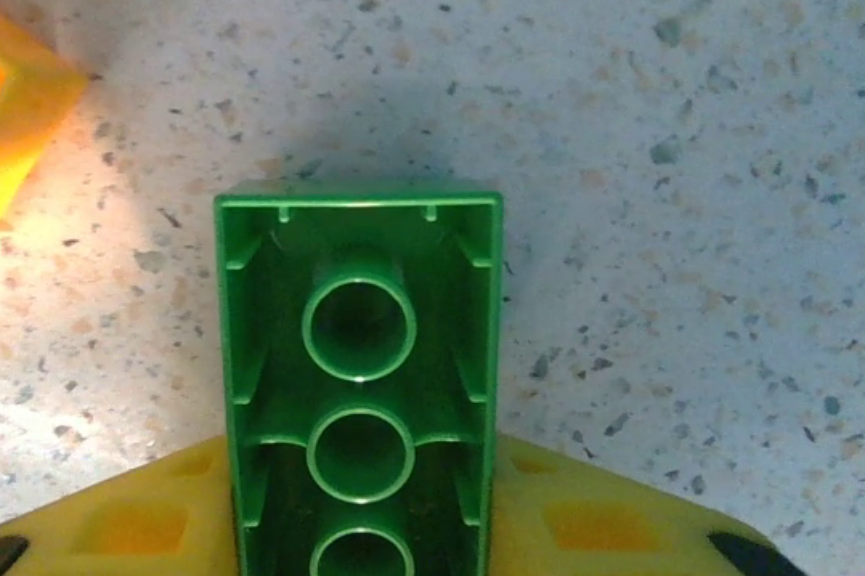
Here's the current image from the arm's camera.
Pointing the fingers straight at the green lego @ (336, 438) calls for a shift of 0.4 cm left and 1.2 cm up.
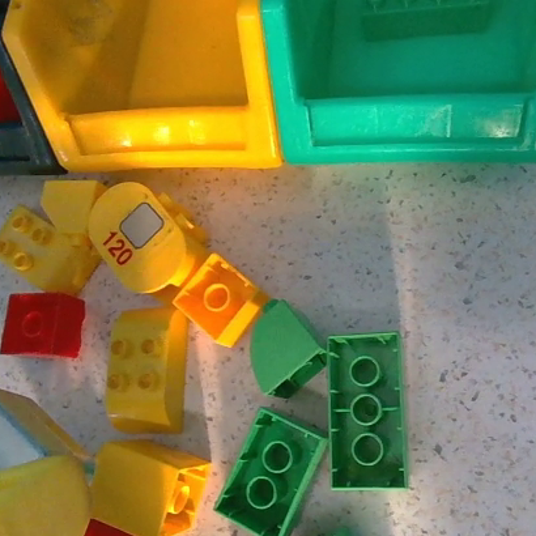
Pointing the fingers straight at the yellow bin @ (143, 66) calls for a shift of 11.6 cm left and 5.9 cm up.
